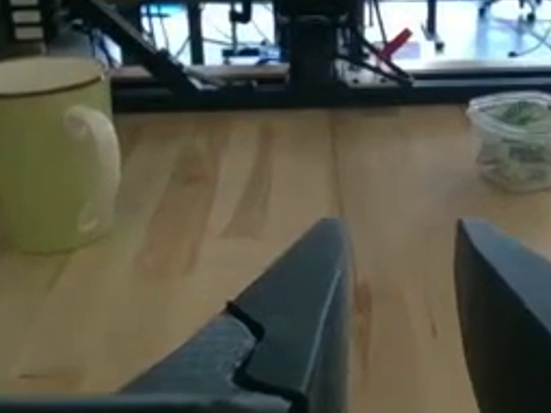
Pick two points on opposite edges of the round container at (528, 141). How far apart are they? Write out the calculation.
Real size ≈ 8.3 cm
Opposite edges: (528, 91), (528, 191)
Size in pixels = 191 - 91 = 100 px
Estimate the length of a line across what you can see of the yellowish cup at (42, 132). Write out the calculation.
Real size ≈ 13.5 cm
Opposite edges: (30, 57), (62, 252)
Size in pixels = sqrt((62 - 30)^2 + (252 - 57)^2) = 198 px
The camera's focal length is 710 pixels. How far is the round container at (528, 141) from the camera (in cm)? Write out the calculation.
Distance = focal length * real size / size in pixels = 710 * 8.3 / 100 = 58.9 cm
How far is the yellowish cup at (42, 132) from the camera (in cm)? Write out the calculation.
Distance = focal length * real size / size in pixels = 710 * 13.5 / 198 = 48.4 cm
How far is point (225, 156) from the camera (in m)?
0.64
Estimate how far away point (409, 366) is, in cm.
36.7
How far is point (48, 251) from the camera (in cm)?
47.6
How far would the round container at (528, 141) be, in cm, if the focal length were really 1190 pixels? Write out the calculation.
Distance = focal length * real size / size in pixels = 1190 * 8.3 / 100 = 98.8 cm
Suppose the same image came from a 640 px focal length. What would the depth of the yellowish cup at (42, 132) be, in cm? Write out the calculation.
Distance = focal length * real size / size in pixels = 640 * 13.5 / 198 = 43.6 cm
